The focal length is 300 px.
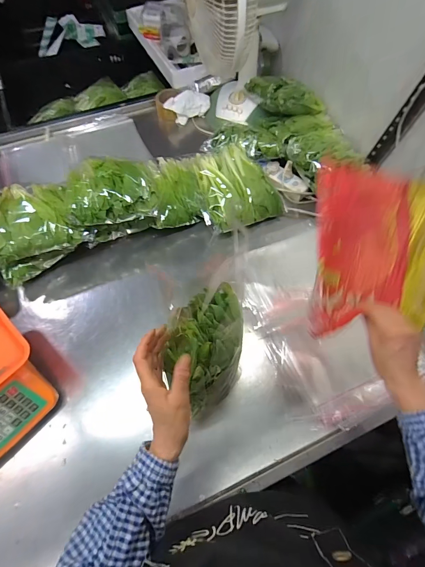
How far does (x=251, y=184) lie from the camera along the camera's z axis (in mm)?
706

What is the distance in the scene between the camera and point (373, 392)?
21.94 inches

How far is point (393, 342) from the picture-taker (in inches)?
16.44

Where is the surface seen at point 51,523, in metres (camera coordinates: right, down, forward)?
(-0.254, 0.380, 0.477)

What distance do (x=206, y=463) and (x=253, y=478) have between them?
0.270ft

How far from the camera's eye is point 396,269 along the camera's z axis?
0.48 meters

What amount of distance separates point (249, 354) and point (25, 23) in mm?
1901

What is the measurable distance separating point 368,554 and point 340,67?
1135 millimetres

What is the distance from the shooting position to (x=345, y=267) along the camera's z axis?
49.4 centimetres

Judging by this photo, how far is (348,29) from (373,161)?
322 millimetres

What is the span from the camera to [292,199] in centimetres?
75.9

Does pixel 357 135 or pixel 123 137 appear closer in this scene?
pixel 357 135

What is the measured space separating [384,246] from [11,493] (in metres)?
0.73

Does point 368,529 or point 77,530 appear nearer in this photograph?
point 77,530

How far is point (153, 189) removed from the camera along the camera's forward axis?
0.64 meters

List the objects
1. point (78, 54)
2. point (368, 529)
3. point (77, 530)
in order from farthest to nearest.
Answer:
point (78, 54) → point (368, 529) → point (77, 530)

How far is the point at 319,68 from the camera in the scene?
0.85 metres

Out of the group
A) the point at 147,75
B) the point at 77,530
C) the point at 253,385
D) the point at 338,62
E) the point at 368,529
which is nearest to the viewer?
the point at 77,530

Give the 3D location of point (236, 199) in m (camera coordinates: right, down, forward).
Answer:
(0.055, -0.194, 0.699)

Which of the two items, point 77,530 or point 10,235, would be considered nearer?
point 77,530

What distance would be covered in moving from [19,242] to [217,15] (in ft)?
1.96

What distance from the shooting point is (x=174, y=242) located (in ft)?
2.52

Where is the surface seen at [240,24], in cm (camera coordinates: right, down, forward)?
(5.6, -51.5, 59.8)
